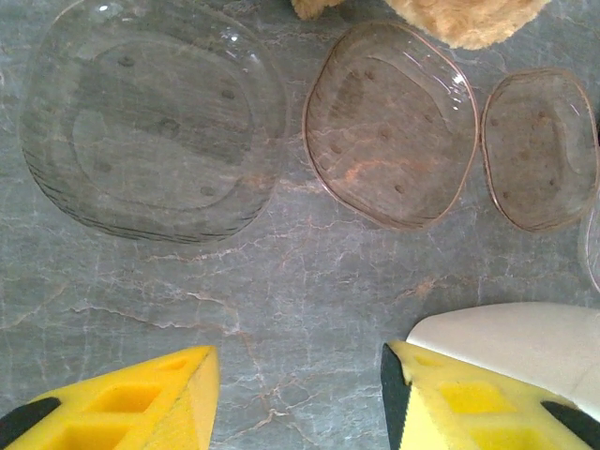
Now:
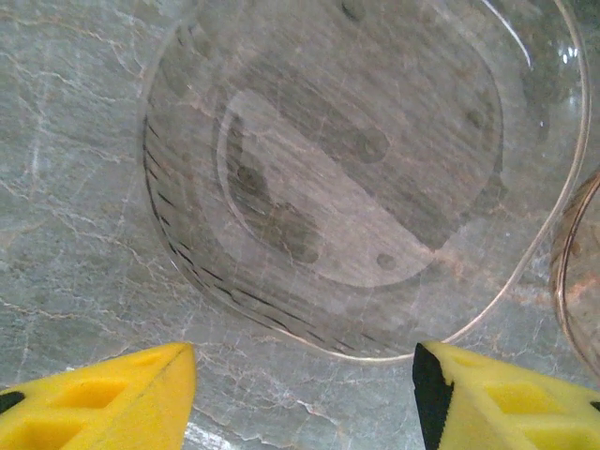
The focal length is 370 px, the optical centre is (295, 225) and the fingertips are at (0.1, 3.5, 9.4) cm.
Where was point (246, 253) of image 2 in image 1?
[118, 210]
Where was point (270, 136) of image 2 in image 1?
[105, 141]
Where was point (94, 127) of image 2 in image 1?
[2, 166]
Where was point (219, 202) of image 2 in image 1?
[90, 186]
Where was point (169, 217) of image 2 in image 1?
[62, 203]
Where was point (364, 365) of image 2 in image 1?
[223, 259]
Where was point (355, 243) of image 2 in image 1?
[183, 186]
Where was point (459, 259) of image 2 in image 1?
[256, 176]
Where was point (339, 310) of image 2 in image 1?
[190, 226]
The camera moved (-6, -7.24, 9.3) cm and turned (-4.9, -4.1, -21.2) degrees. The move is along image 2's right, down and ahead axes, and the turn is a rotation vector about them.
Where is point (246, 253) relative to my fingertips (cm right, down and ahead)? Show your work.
Match in image 1: (118, 210)
Lens distortion: small
Without the rotation = (118, 210) rotated by (4.9, 4.1, 21.2) degrees = (169, 122)
Disparity in y = 122 − 253 = -131 px
Pixels from centre = 122 − 225 = -103 px
Depth = (focal length × move down − pixels from centre × move ahead) / disparity = (370 × (-7.24) − (-103) × 9.3) / (-131) = (-2678.8 − (-957.9)) / (-131) = -1720.9 / (-131) = 13.1 cm
Right of the camera = (x − centre x) × depth / focal length = (246 − 295) × 13.1 / 370 = -1.7 cm
Down from the camera = (y − centre y) × depth / focal length = (253 − 225) × 13.1 / 370 = 1.0 cm
From the fingertips = (right, down, depth) − fingertips = (-1.7, 1.0, 13.1) − (0.1, 3.5, 9.4) = (-1.8, -2.5, 3.7) cm
Would closing now pinch that exact spot? no
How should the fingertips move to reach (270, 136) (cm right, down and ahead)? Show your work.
Match in image 1: (105, 141)
Lens distortion: small
Without the rotation = (105, 141) rotated by (4.9, 4.1, 21.2) degrees = (180, 52)
Disparity in x = 180 − 270 = -90 px
Pixels from centre = 180 − 295 = -115 px
Depth = (focal length × move right − pixels from centre × move ahead) / disparity = (370 × (-6) − (-115) × 9.3) / (-90) = (-2220 − (-1069.5)) / (-90) = -1150.5 / (-90) = 12.8 cm
Right of the camera = (x − centre x) × depth / focal length = (270 − 295) × 12.8 / 370 = -0.9 cm
Down from the camera = (y − centre y) × depth / focal length = (136 − 225) × 12.8 / 370 = -3.1 cm
From the fingertips = (right, down, depth) − fingertips = (-0.9, -3.1, 12.8) − (0.1, 3.5, 9.4) = (-1.0, -6.6, 3.4) cm
Would closing now pinch that exact spot? no
